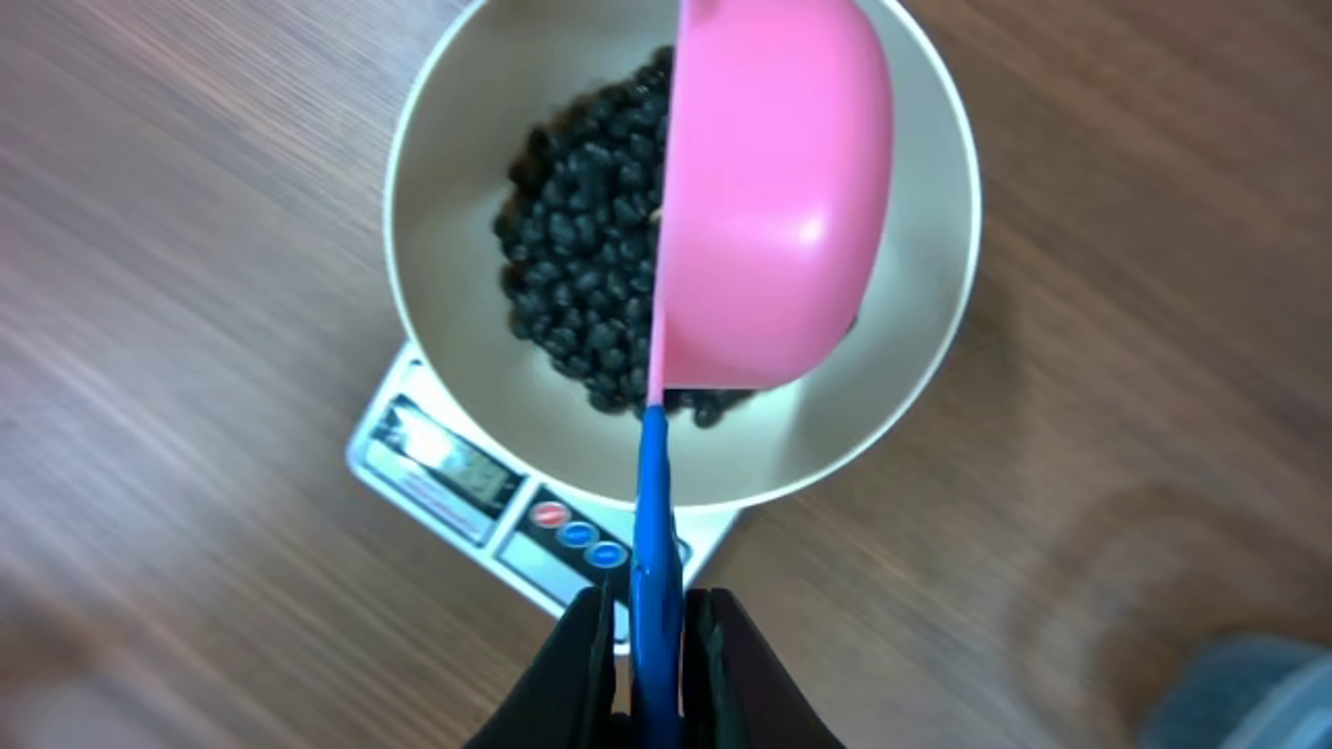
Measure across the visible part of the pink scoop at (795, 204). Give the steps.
Real size ≈ 3.6 cm
Opposite edges: (665, 194), (885, 211)
Size in the image = √((885 − 665)² + (211 − 194)²) = 221 px
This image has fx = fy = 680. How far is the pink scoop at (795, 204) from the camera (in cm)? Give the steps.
Depth = focal length × real size / size in the image = 680 × 3.6 / 221 = 11.1 cm
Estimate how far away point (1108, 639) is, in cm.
28.3
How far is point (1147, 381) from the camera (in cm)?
27.7
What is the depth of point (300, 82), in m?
0.305
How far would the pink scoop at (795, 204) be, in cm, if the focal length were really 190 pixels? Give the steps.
Depth = focal length × real size / size in the image = 190 × 3.6 / 221 = 3.1 cm
